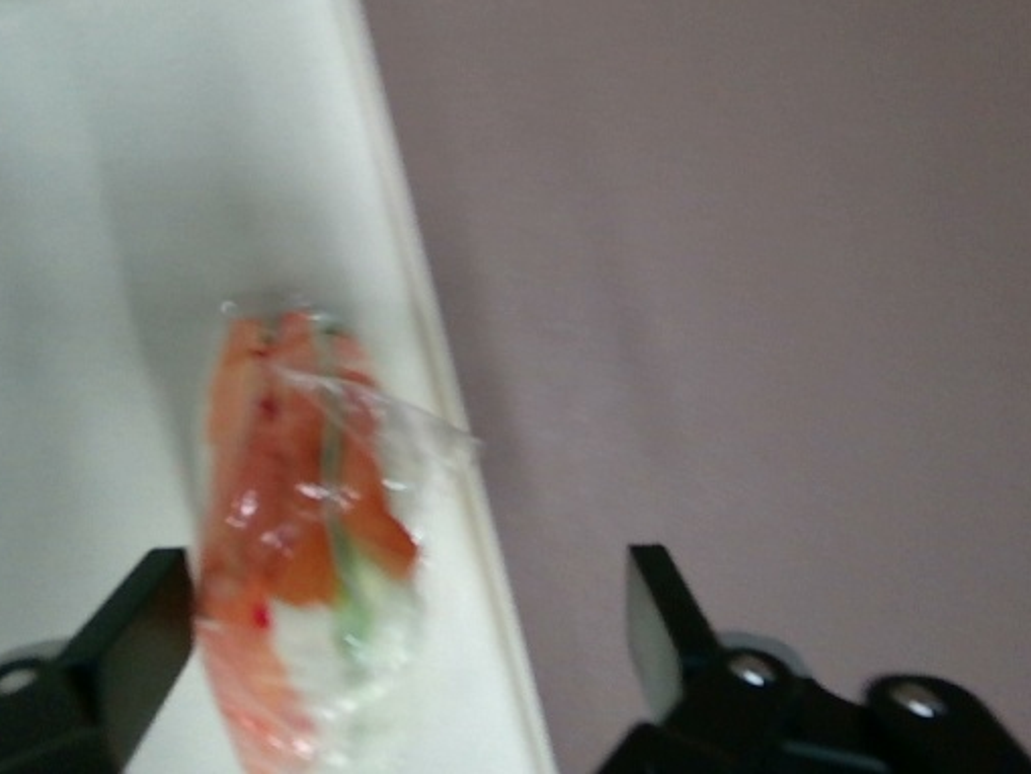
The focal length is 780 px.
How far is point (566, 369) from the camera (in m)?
0.260
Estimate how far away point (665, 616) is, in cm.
11.1
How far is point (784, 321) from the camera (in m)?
0.267
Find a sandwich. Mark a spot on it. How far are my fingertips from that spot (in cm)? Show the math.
Where the fingertips would meet: at (415, 557), depth ≈ 15.5 cm
Sandwich: at (306, 531), depth ≈ 16.7 cm
Forward = object depth - fingertip depth = 16.7 - 15.5 = 1.2 cm
Right of the fingertips ≈ -2.4 cm
Down from the fingertips ≈ -0.1 cm
Straight-line distance = sqrt(forward^2 + right^2 + down^2) = sqrt(1.2^2 + (-2.4)^2 + (-0.1)^2) = 2.7 cm
